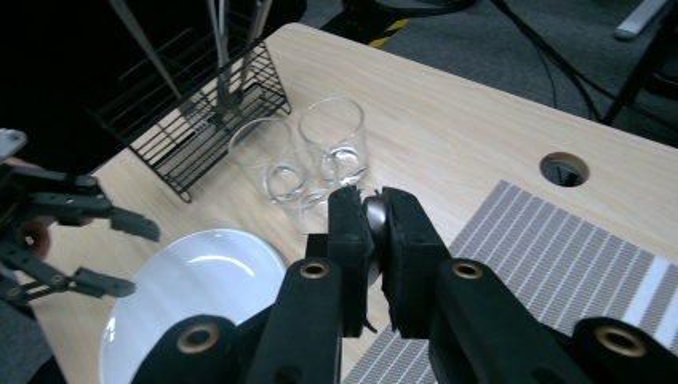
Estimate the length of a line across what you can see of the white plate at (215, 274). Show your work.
True size ≈ 19.7 cm
Edges: (103, 337), (273, 248)
Size in the image = sqrt((273 - 103)^2 + (337 - 248)^2) = 192 px
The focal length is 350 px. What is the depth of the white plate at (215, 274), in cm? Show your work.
Distance = focal length * true size / size in the image = 350 * 19.7 / 192 = 35.9 cm
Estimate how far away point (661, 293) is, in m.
0.305
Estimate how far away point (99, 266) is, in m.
0.440
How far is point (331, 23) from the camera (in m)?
1.761
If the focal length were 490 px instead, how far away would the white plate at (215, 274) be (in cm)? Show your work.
Distance = focal length * true size / size in the image = 490 * 19.7 / 192 = 50.3 cm
